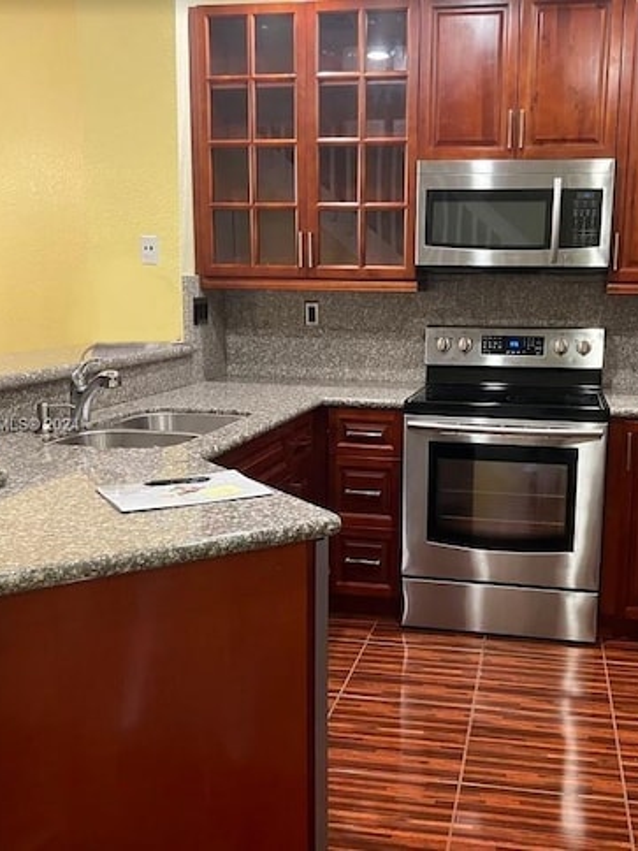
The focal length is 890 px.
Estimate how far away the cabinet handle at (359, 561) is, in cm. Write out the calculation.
Endpoints: (343, 559), (381, 563)
Real size ~ 15.5 cm
Apparent size = sqrt((381 - 343)**2 + (563 - 559)**2) = 38 px
Depth = focal length * real size / apparent size = 890 * 15.5 / 38 = 363.0 cm
